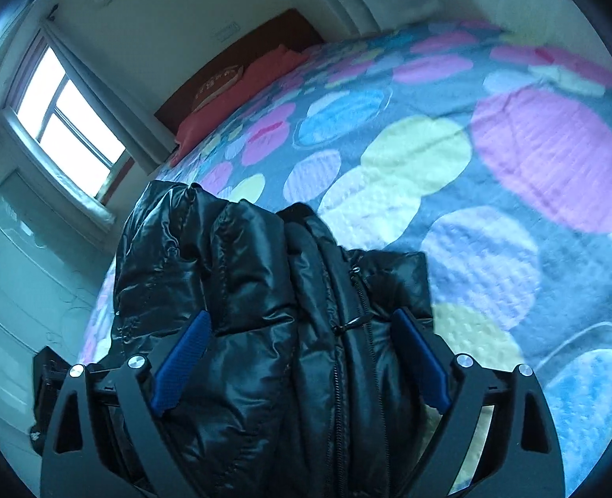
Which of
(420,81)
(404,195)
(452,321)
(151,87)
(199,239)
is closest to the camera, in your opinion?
(452,321)

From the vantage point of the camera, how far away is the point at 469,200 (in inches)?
5.05

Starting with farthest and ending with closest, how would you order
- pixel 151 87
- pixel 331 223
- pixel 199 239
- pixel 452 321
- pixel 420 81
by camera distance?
1. pixel 151 87
2. pixel 420 81
3. pixel 331 223
4. pixel 199 239
5. pixel 452 321

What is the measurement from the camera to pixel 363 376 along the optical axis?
9.6 cm

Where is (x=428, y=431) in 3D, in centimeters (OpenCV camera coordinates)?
(5.7, 8.5, 7.7)

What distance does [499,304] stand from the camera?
90 millimetres

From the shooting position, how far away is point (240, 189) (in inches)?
13.92

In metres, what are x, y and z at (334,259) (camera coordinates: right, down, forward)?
(0.016, 0.006, 0.138)

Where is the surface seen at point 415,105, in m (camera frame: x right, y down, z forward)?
(0.120, -0.157, 0.211)

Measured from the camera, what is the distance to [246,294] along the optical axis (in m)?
0.12

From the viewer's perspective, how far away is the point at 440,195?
14.4 centimetres

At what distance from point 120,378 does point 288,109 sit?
533mm

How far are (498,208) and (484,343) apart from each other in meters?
0.08

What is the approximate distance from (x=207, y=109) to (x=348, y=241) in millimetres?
1338

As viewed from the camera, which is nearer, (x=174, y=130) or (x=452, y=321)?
(x=452, y=321)

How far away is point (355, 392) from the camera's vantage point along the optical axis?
9.3cm

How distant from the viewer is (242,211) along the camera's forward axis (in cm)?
14.1

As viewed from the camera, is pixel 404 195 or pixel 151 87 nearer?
pixel 404 195

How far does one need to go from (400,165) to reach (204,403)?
21.0cm

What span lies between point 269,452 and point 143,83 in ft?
6.84

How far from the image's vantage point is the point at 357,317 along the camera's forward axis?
4.49 inches

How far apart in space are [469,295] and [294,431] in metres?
0.11

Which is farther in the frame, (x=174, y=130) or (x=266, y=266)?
(x=174, y=130)
